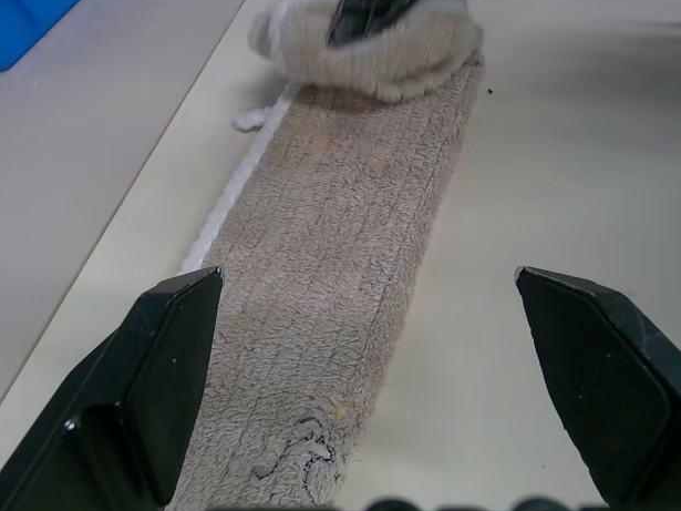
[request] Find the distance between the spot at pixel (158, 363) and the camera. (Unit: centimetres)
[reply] 6.6 centimetres
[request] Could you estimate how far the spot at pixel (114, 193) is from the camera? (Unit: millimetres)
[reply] 256 millimetres
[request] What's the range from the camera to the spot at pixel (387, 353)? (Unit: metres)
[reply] 0.178 metres
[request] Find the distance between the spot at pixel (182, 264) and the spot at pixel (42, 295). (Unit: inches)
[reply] 3.2 inches
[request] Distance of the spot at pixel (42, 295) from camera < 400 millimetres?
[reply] yes
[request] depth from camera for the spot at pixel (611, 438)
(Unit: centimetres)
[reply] 7.1 centimetres
